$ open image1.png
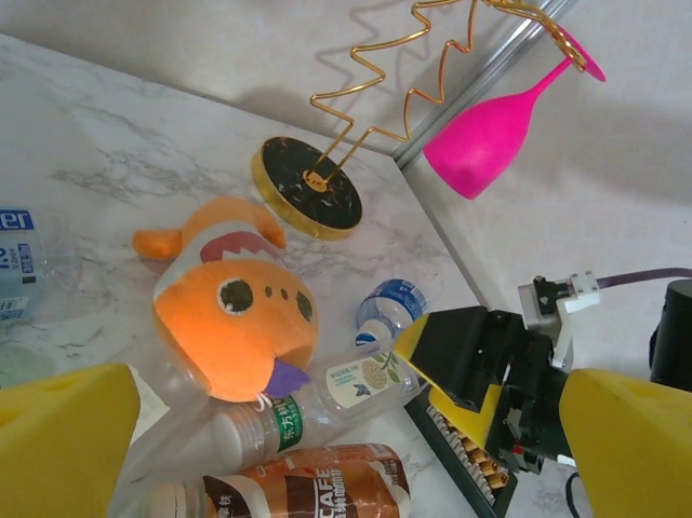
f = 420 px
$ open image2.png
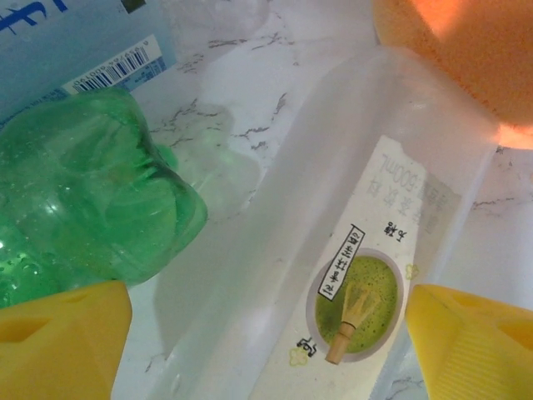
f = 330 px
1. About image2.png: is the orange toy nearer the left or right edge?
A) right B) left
A)
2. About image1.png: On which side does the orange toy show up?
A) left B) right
A)
